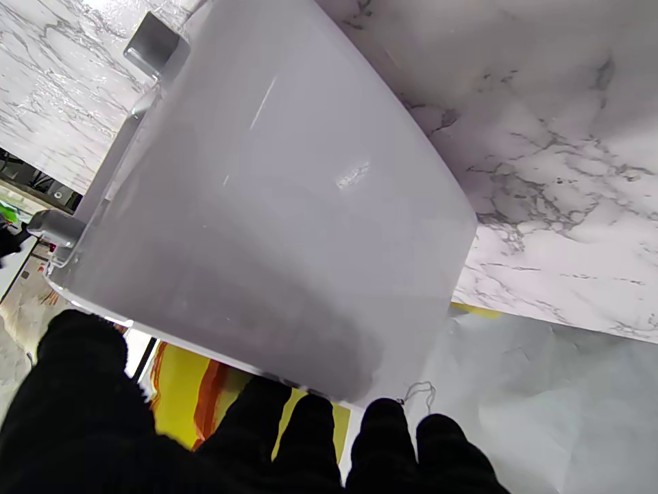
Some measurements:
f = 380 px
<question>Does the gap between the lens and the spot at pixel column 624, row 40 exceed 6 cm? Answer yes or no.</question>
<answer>Yes.</answer>
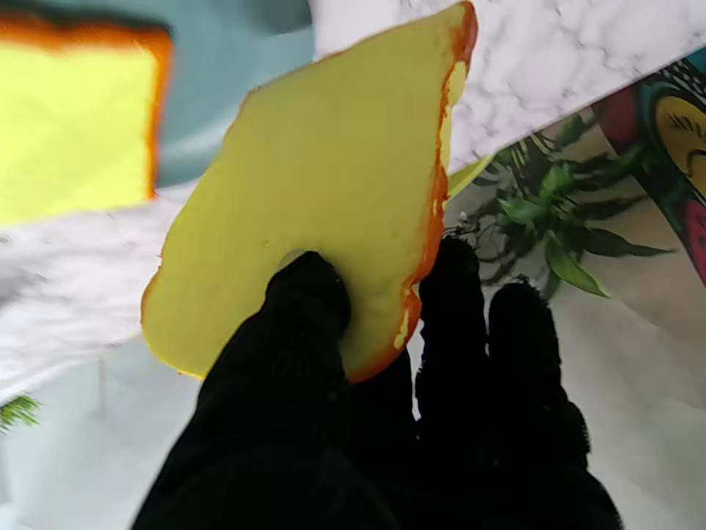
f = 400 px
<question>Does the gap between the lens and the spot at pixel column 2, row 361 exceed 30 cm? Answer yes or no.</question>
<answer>Yes.</answer>
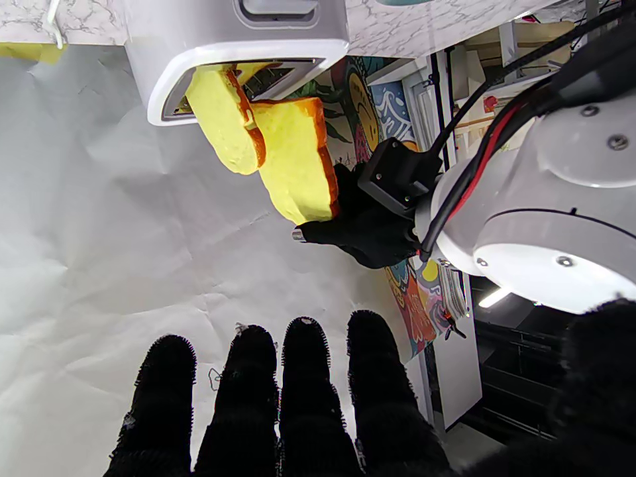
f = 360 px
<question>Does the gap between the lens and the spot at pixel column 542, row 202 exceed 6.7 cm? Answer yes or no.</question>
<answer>Yes.</answer>
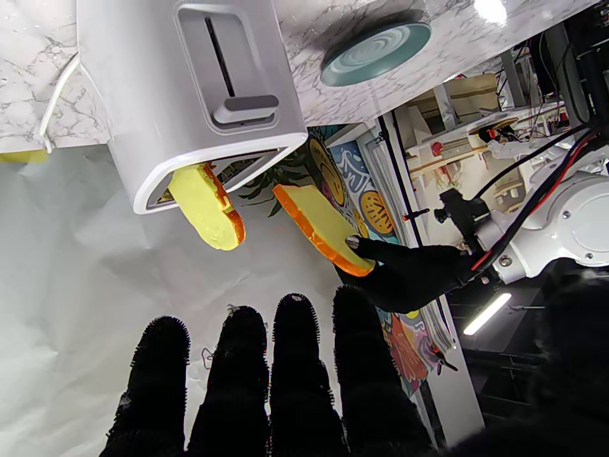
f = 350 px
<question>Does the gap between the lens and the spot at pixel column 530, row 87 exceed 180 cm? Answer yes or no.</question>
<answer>Yes.</answer>
